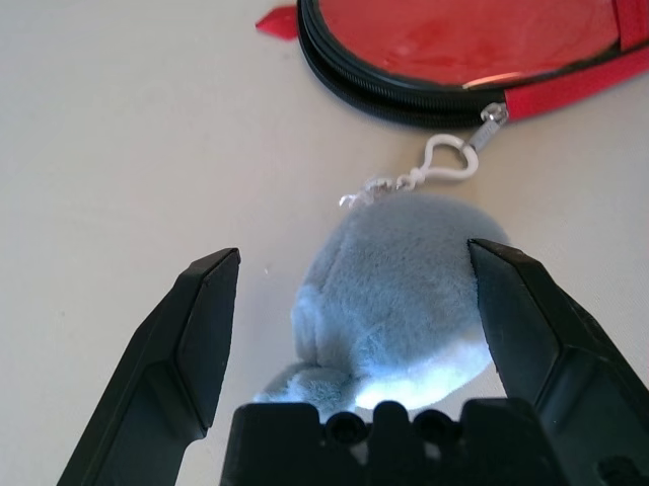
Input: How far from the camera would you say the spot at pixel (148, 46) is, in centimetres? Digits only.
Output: 27.1
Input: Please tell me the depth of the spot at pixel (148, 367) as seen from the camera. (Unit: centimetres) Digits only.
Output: 7.5
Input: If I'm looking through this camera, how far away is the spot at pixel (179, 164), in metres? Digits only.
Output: 0.233
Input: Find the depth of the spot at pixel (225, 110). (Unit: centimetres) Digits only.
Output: 23.9
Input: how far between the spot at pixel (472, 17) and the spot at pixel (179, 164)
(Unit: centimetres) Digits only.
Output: 18.2
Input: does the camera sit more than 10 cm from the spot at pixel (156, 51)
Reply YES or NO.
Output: YES.
